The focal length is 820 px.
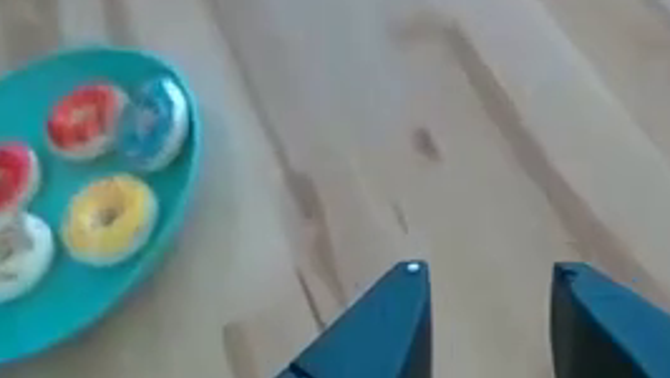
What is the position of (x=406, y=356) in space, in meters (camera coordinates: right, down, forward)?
(0.007, 0.016, 0.078)

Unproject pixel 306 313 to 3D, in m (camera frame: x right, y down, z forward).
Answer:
(-0.012, 0.057, 0.381)

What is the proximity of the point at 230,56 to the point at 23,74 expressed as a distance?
4.78 inches

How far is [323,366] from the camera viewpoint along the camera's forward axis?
0.076 meters

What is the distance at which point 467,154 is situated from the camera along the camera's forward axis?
40.0 centimetres

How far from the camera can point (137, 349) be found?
401mm

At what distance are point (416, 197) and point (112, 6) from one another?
27.5 centimetres

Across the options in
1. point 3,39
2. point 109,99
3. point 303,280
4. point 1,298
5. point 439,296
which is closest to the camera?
point 439,296

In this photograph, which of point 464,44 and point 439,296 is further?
point 464,44

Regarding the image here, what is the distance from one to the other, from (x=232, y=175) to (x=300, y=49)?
0.089 metres

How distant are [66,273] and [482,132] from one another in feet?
0.726

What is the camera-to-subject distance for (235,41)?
49.9cm

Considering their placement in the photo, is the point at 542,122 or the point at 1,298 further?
the point at 1,298

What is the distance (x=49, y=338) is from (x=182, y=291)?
0.064m

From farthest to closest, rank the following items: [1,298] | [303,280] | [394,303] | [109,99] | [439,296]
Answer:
[109,99]
[1,298]
[303,280]
[439,296]
[394,303]

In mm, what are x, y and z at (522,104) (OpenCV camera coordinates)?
(95, -42, 405)

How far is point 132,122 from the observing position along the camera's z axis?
0.452m

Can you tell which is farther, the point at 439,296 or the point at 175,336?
the point at 175,336

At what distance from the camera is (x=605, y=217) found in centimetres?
35.7

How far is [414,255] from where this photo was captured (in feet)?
1.244

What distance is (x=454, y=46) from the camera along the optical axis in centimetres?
44.1

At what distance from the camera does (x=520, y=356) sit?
33.6 cm

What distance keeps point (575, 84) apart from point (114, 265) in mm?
247
